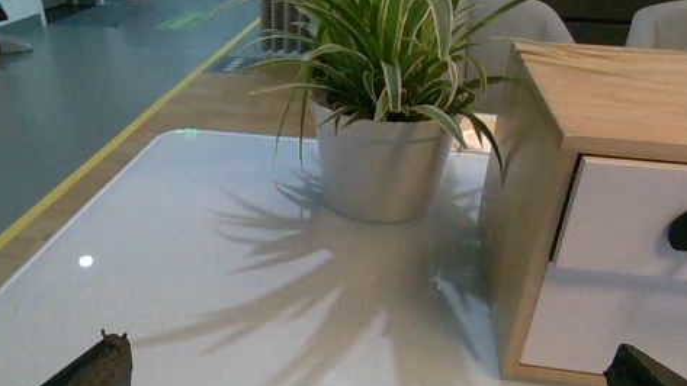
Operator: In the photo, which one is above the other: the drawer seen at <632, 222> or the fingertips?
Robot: the drawer seen at <632, 222>
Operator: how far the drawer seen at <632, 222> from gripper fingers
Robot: 32.3 centimetres
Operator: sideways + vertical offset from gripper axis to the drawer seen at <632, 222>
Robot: right by 19.2 centimetres, down by 10.3 centimetres
